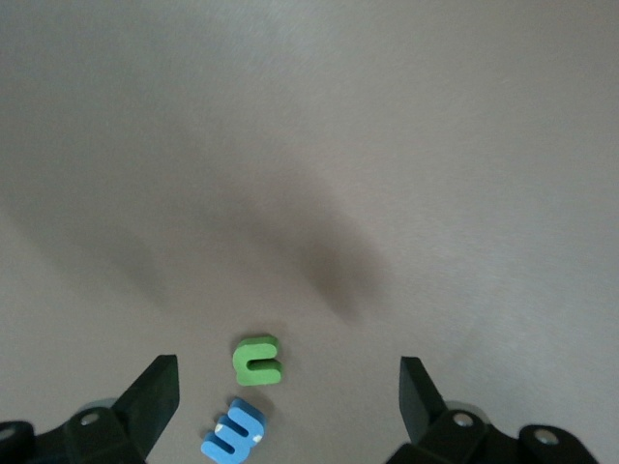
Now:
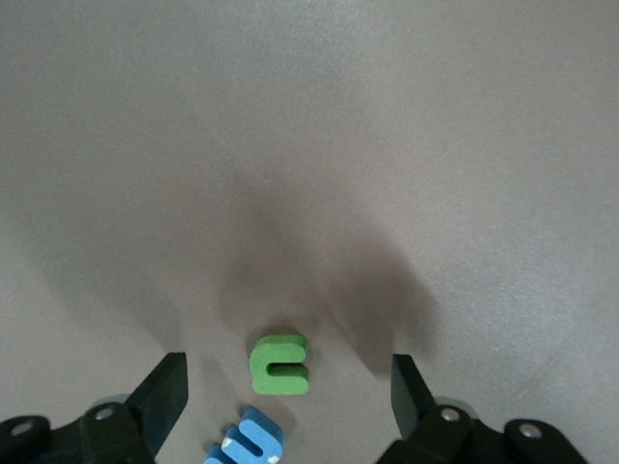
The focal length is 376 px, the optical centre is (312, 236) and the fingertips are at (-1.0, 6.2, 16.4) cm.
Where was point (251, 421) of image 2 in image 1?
[238, 409]
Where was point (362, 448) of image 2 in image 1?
[328, 423]
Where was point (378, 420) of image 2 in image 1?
[339, 400]
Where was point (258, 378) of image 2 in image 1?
[241, 373]
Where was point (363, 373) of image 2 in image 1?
[324, 363]
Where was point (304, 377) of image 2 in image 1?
[277, 369]
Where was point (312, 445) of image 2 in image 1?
[288, 424]
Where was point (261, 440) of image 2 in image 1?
[247, 423]
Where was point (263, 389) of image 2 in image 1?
[245, 381]
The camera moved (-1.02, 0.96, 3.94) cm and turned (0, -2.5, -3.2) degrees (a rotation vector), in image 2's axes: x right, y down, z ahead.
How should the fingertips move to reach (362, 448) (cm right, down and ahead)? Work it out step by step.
Match in image 1: (328, 423)
Lens distortion: small
With the camera's turn undone = (328, 423) rotated by (0, 2.5, 3.2) degrees = (334, 424)
Disparity in x = 334 - 362 = -28 px
Pixels from centre = 334 - 312 = 22 px
Depth = (focal length * move right - pixels from centre * move ahead) / disparity = (376 * (-1.02) - 22 * 3.94) / (-28) = (-383.52 - 86.68) / (-28) = -470.2 / (-28) = 16.8 cm
Right of the camera = (x - centre x) * depth / focal length = (362 - 312) * 16.8 / 376 = 2.2 cm
Down from the camera = (y - centre y) * depth / focal length = (448 - 236) * 16.8 / 376 = 9.5 cm
From the fingertips = (right, down, depth) - fingertips = (2.2, 9.5, 16.8) - (-1.0, 6.2, 16.4) = (3.2, 3.3, 0.4) cm
Between the fingers? no
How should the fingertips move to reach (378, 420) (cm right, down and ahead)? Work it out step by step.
Match in image 1: (339, 400)
Lens distortion: small
With the camera's turn undone = (339, 400) rotated by (0, 2.5, 3.2) degrees = (346, 402)
Disparity in x = 346 - 378 = -32 px
Pixels from centre = 346 - 312 = 34 px
Depth = (focal length * move right - pixels from centre * move ahead) / disparity = (376 * (-1.02) - 34 * 3.94) / (-32) = (-383.52 - 133.96) / (-32) = -517.48 / (-32) = 16.2 cm
Right of the camera = (x - centre x) * depth / focal length = (378 - 312) * 16.2 / 376 = 2.8 cm
Down from the camera = (y - centre y) * depth / focal length = (420 - 236) * 16.2 / 376 = 7.9 cm
From the fingertips = (right, down, depth) - fingertips = (2.8, 7.9, 16.2) - (-1.0, 6.2, 16.4) = (3.8, 1.7, -0.2) cm
Between the fingers? no
